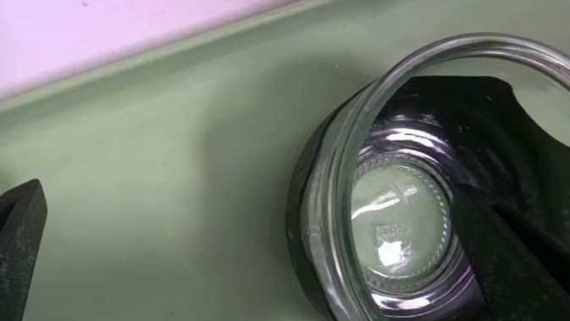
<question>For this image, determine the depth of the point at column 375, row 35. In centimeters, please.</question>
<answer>~17.8 cm</answer>
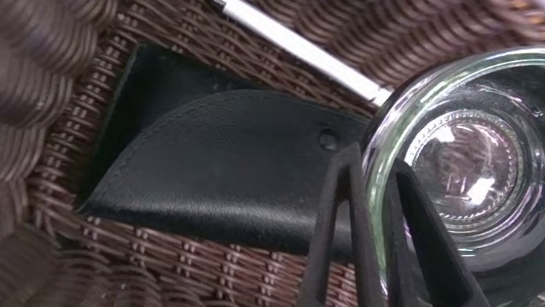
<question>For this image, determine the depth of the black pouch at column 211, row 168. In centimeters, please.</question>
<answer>~18.1 cm</answer>
